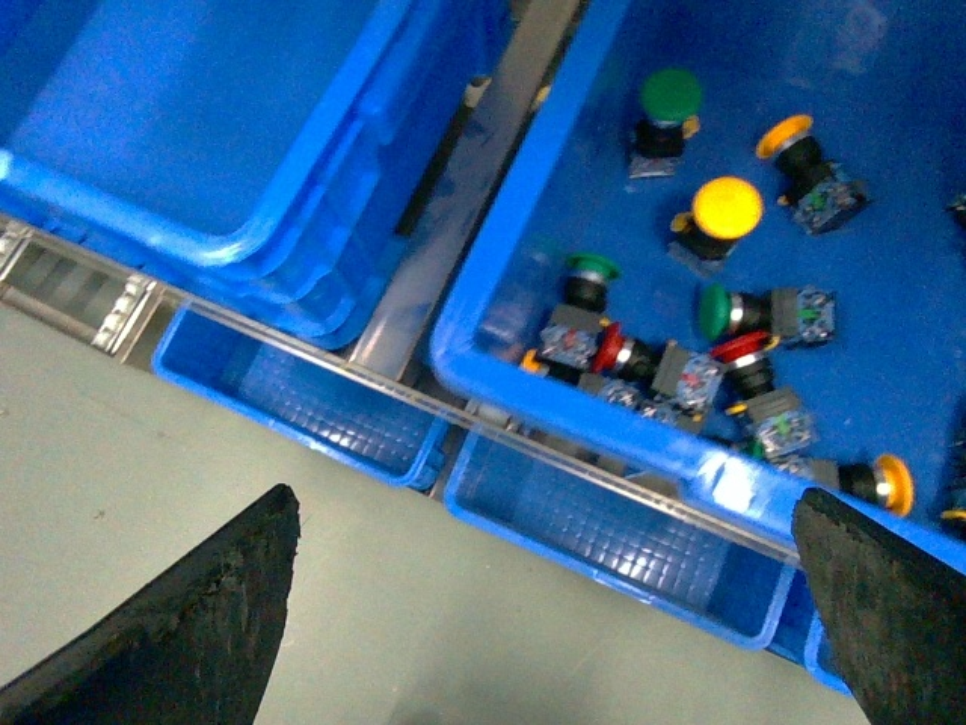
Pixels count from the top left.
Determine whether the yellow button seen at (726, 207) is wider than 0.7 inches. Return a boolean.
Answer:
True
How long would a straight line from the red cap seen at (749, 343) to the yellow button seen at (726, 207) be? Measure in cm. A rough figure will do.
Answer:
8 centimetres.
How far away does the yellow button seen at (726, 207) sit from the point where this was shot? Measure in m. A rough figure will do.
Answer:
0.35 metres.
